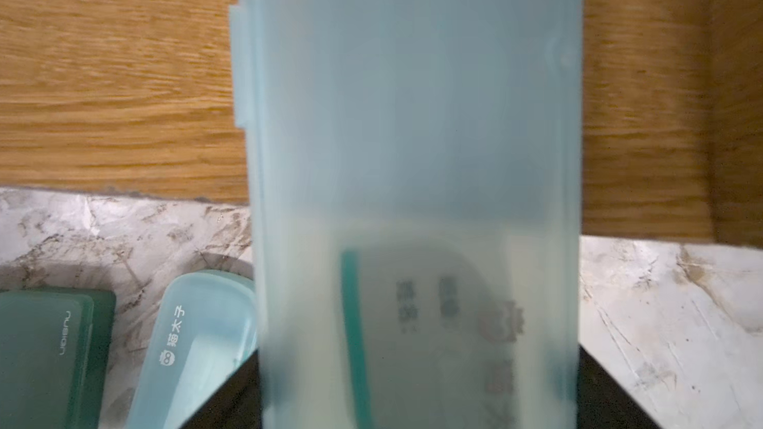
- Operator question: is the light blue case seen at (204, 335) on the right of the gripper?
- No
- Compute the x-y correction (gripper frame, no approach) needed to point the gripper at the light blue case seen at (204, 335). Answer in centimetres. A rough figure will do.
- Left 15cm, down 12cm
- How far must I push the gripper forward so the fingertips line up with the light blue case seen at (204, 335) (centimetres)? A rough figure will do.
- Roughly 10cm
